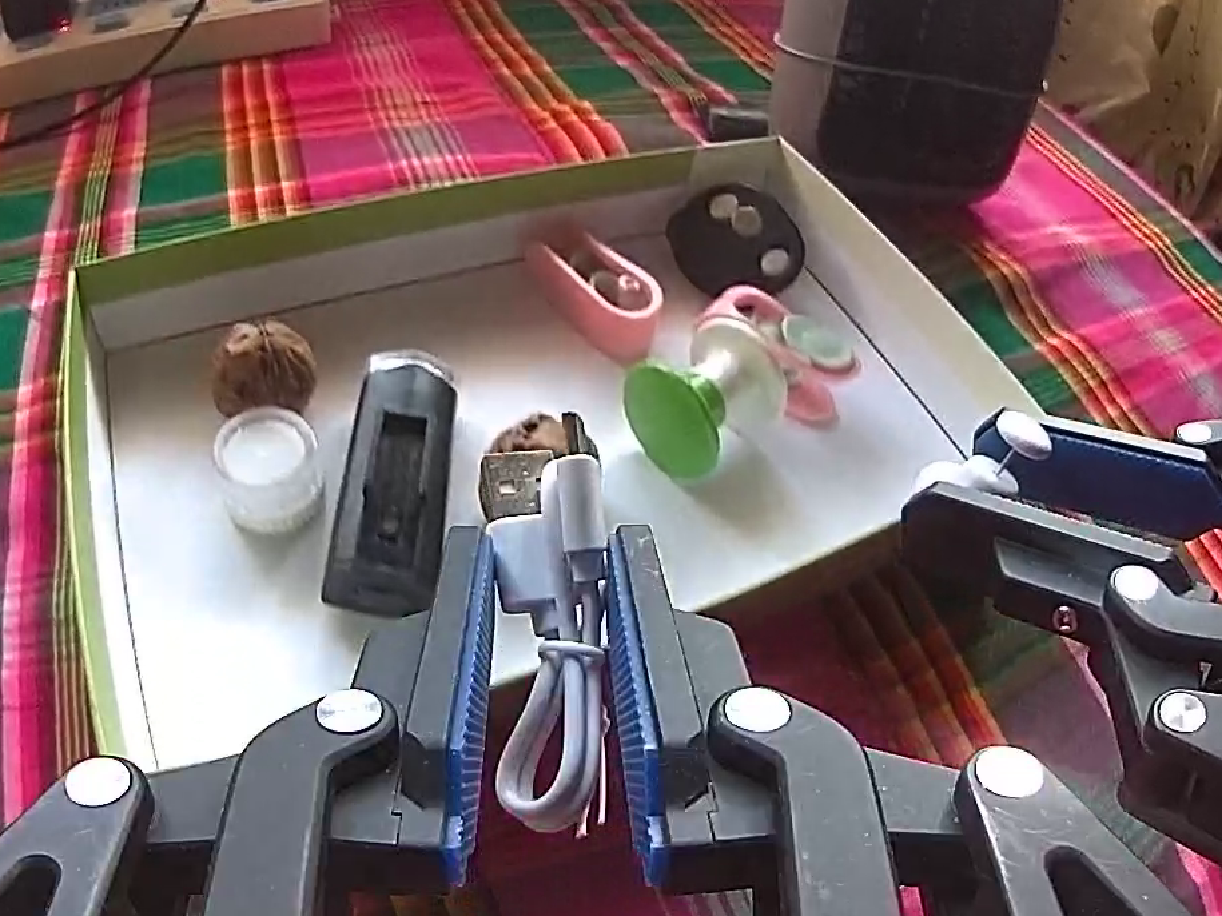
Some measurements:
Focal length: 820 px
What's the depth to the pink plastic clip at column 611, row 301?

approximately 25.3 cm

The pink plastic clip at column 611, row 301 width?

approximately 2.7 cm

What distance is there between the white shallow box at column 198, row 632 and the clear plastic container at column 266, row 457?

approximately 4.6 cm

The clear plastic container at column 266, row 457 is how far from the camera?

approximately 18.8 cm

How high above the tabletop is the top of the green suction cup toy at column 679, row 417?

approximately 3.3 cm

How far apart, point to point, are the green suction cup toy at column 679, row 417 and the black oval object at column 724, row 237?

approximately 8.3 cm

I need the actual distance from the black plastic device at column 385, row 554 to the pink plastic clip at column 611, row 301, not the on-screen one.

approximately 11.4 cm

